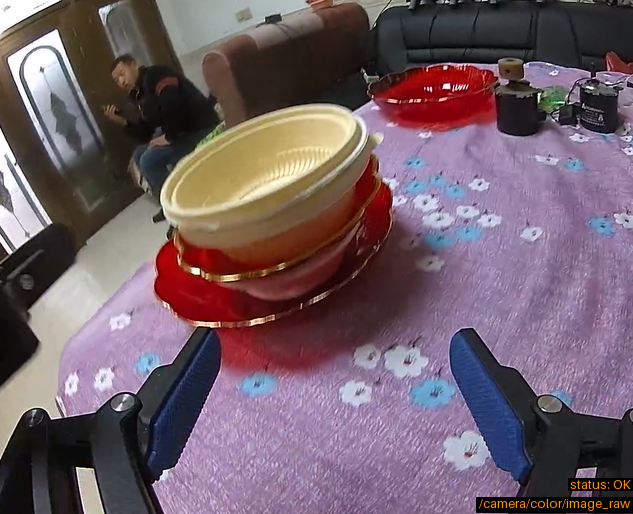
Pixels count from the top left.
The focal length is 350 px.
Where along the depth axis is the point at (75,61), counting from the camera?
203.6 cm
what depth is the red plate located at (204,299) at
24.3 cm
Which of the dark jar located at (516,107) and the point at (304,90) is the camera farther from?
the point at (304,90)
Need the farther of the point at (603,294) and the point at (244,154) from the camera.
the point at (244,154)
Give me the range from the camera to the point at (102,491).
4.8 cm
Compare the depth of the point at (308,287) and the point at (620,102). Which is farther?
the point at (620,102)
